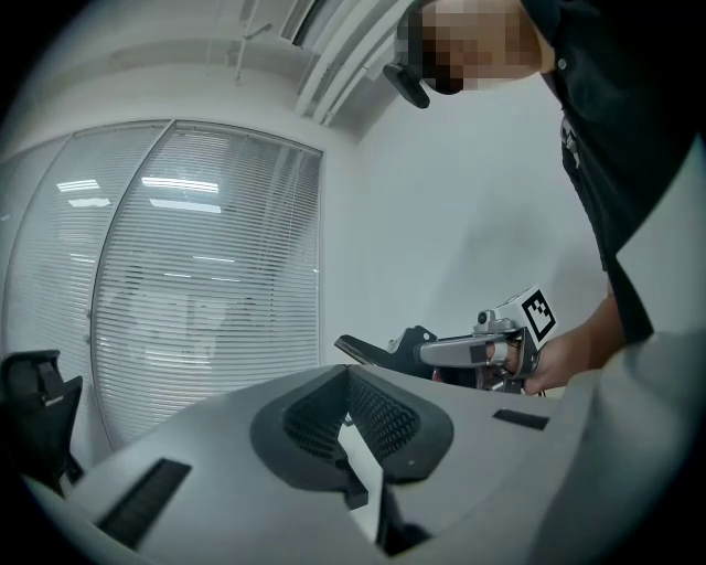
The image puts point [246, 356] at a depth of 24.6 in.
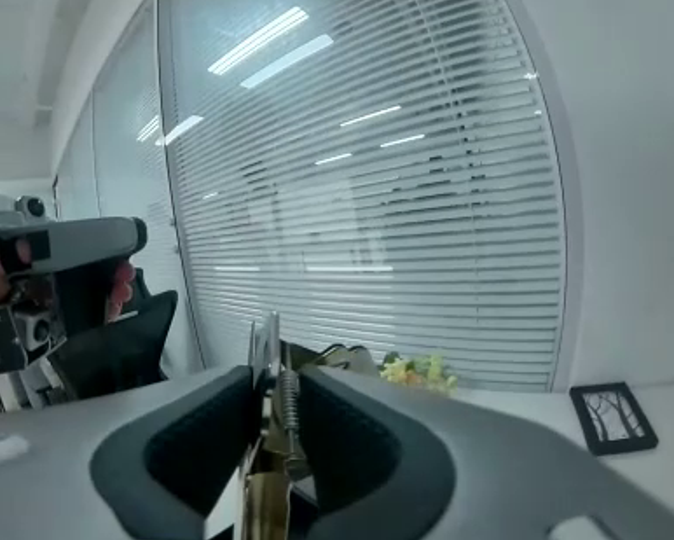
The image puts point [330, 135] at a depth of 22.2 in.
